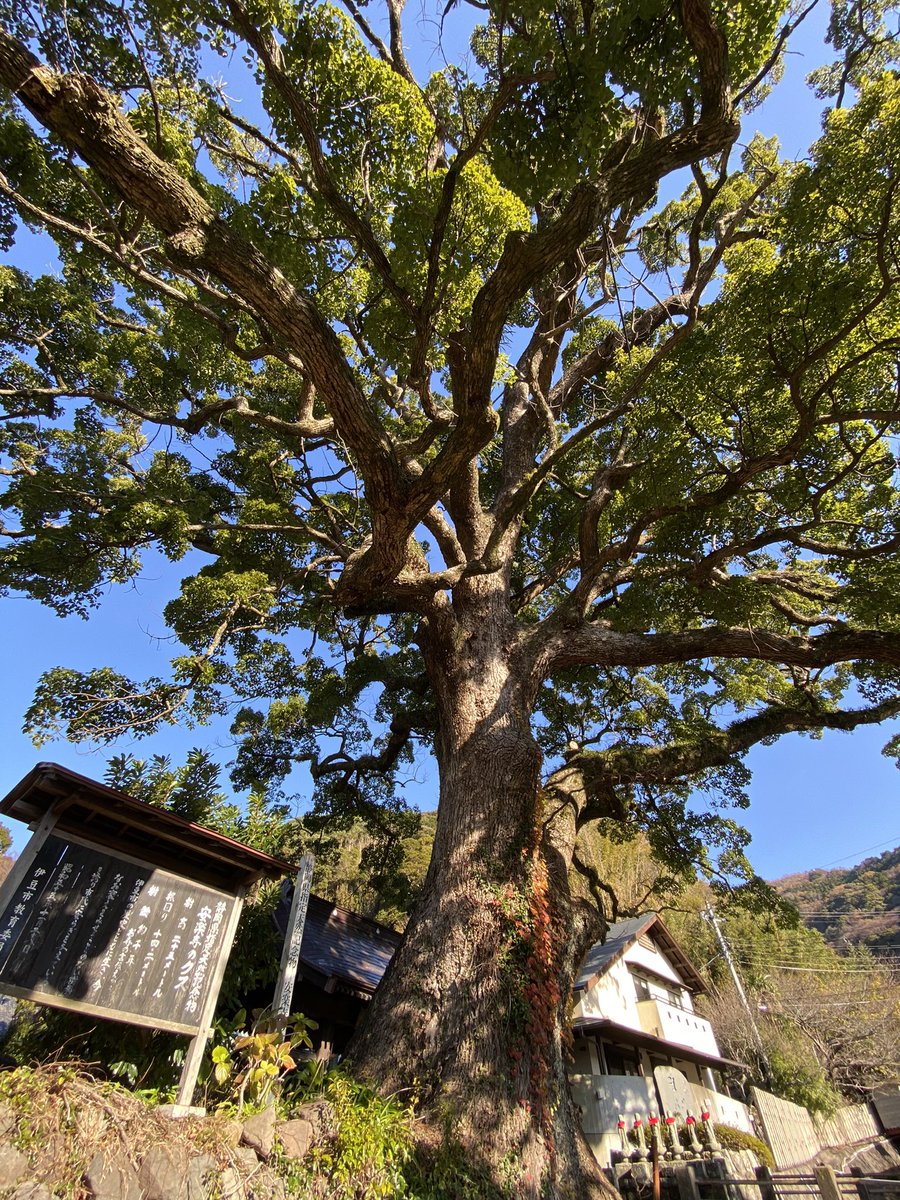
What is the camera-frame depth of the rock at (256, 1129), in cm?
336.9
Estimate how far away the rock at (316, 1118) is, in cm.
371.3
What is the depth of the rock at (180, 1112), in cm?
332.7
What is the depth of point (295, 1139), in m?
3.525
